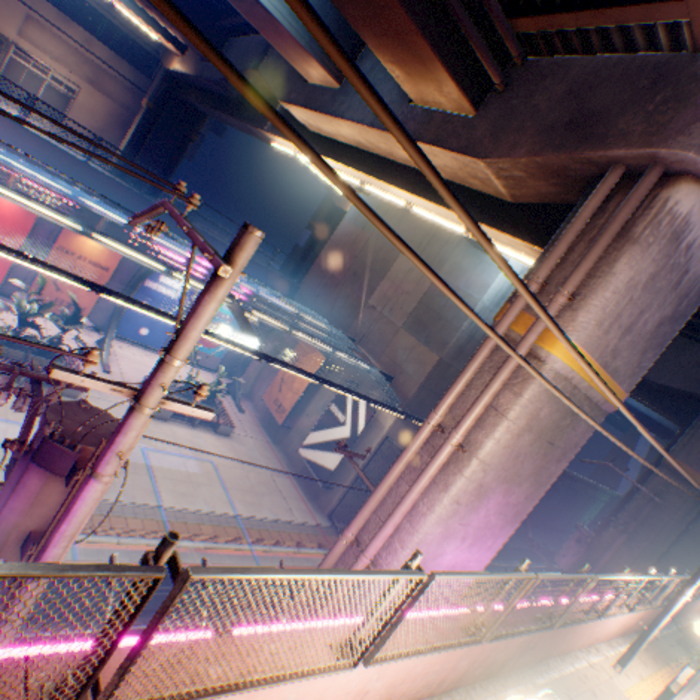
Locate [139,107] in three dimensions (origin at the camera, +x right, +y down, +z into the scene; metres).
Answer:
(-16.57, -19.14, 39.31)

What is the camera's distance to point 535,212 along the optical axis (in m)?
9.15

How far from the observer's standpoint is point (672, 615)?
1698 cm

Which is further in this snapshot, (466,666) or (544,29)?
(544,29)

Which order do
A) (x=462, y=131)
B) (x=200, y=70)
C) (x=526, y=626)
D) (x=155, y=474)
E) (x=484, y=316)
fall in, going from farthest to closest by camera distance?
(x=200, y=70) → (x=484, y=316) → (x=155, y=474) → (x=462, y=131) → (x=526, y=626)

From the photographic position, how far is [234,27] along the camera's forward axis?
20659mm

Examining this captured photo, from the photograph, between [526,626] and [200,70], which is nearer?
[526,626]

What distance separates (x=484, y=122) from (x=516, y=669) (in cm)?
984

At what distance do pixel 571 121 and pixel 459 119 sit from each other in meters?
2.44

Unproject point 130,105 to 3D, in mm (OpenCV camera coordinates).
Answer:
(-17091, -19166, 38938)

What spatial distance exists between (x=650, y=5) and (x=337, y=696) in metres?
9.30

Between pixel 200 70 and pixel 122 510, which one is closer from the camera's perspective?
pixel 122 510

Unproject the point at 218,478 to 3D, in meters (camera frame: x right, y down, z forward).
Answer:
(-5.29, 5.26, 19.56)

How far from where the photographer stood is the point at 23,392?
6.94 m

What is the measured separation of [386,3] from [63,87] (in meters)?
40.2

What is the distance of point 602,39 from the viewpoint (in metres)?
7.89

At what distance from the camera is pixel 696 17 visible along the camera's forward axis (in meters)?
6.09

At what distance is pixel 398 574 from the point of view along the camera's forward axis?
12.9 feet

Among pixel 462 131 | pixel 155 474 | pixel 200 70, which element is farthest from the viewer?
pixel 200 70

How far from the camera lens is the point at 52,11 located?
112 feet

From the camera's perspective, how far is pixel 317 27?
1109 millimetres

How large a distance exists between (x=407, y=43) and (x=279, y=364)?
343 inches

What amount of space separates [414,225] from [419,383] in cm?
871
